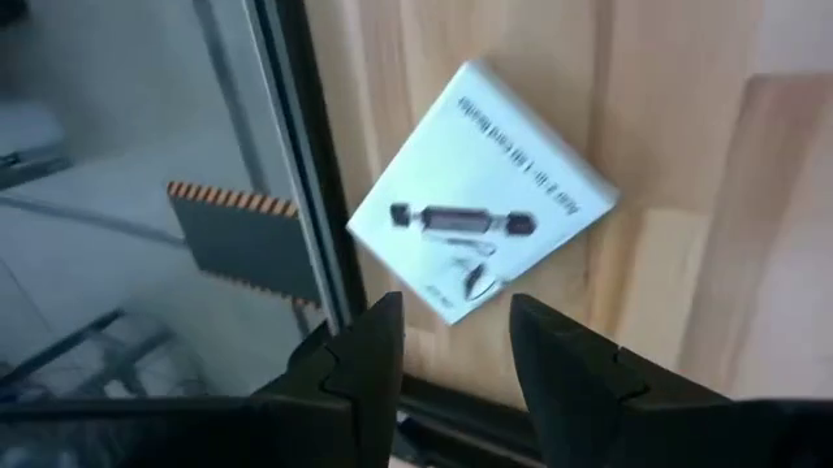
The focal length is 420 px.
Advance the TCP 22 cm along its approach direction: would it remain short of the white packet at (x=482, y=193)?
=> Nope.
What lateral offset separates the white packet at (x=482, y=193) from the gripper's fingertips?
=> 1.7 cm to the right, approximately.
